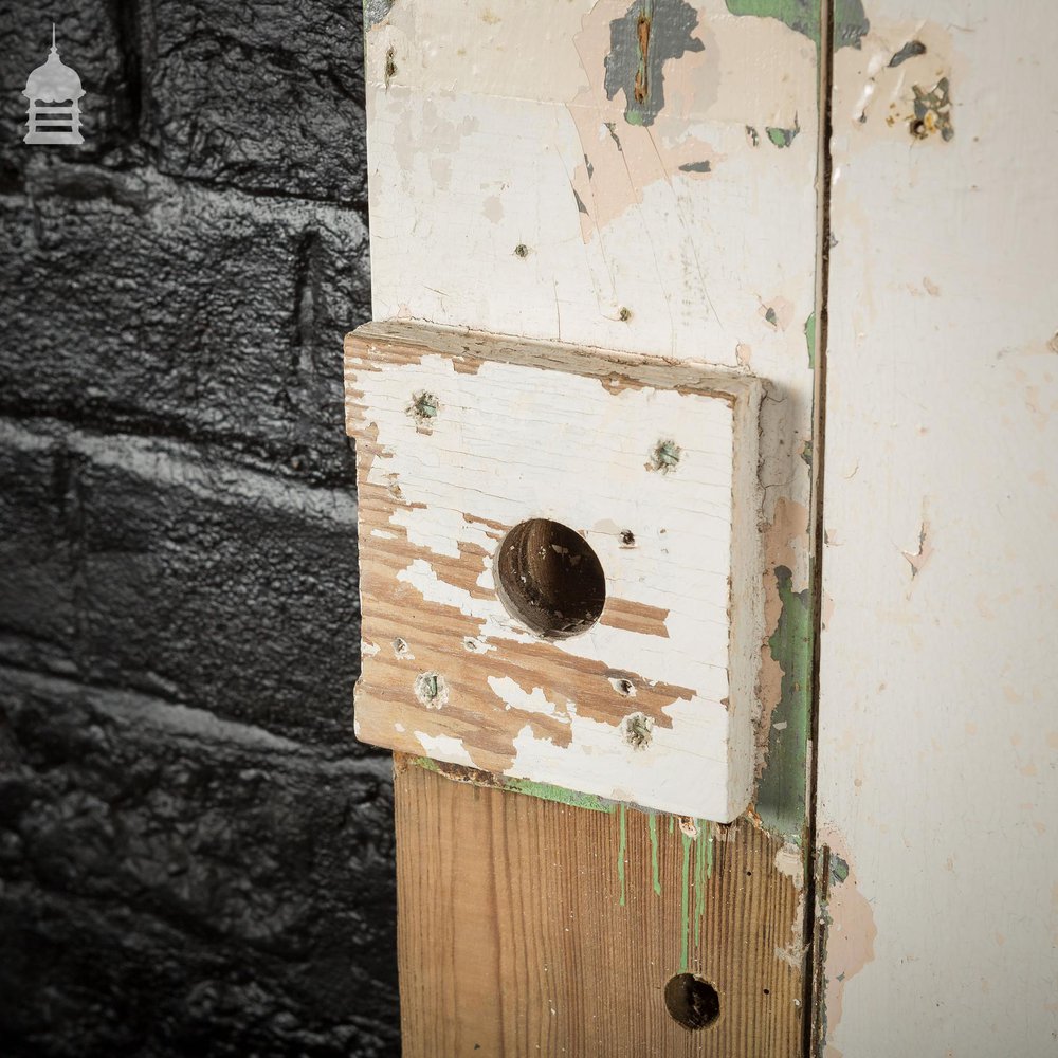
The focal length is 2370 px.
Judging by the image, how wide do you think the square wooden block at pixel [558, 564] is?
approximately 4.5 inches
Quick one: depth of the square wooden block at pixel [558, 564]?
approximately 24.3 inches
